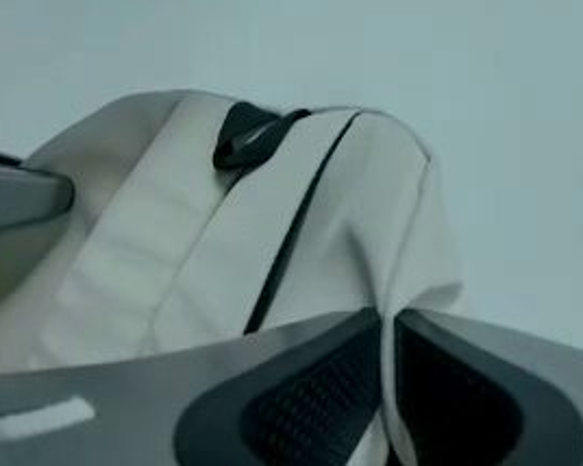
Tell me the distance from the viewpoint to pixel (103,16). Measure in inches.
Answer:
34.5 inches
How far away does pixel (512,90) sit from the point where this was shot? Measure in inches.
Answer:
13.9 inches
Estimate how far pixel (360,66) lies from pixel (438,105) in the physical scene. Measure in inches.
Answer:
5.8 inches
